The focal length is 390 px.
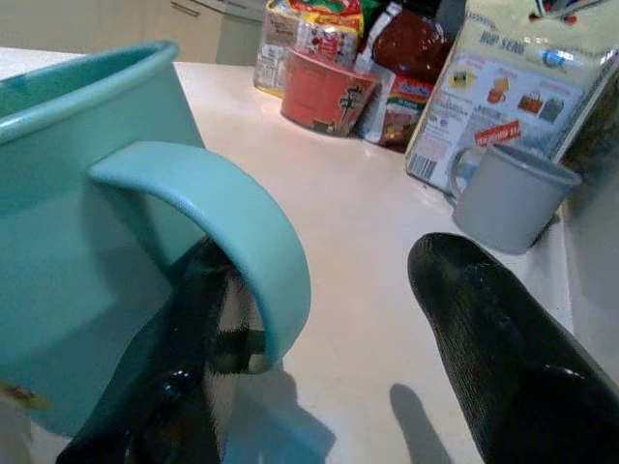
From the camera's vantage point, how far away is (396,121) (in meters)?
0.527

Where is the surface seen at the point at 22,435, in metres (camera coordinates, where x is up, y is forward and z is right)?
(-0.061, 0.114, -0.084)

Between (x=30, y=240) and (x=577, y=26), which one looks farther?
(x=577, y=26)

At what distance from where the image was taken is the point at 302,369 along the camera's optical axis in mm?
175

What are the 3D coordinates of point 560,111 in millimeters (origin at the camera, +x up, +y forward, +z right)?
(111, 366, 240)

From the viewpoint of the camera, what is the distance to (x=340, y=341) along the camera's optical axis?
198 millimetres

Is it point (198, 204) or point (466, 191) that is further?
point (466, 191)

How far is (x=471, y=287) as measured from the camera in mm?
74

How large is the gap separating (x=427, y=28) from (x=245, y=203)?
51.7 cm

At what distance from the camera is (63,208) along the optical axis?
0.243ft

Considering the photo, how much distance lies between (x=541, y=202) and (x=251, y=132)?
0.970ft

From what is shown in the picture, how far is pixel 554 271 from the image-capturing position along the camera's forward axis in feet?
0.955

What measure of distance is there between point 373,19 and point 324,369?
1.834 feet

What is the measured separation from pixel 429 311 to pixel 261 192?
1.95 inches

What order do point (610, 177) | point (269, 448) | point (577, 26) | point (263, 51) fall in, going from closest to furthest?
point (269, 448)
point (610, 177)
point (577, 26)
point (263, 51)

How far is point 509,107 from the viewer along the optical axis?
1.279 feet

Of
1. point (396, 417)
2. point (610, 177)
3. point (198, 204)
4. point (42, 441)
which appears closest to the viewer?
point (198, 204)

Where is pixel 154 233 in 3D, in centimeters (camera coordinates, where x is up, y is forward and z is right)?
(-0.1, 8.8, -3.5)

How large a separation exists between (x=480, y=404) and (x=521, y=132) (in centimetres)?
39.0

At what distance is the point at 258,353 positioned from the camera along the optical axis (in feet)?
0.277

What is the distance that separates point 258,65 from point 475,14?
13.09 inches

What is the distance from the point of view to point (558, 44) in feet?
1.174

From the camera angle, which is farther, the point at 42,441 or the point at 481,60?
the point at 481,60
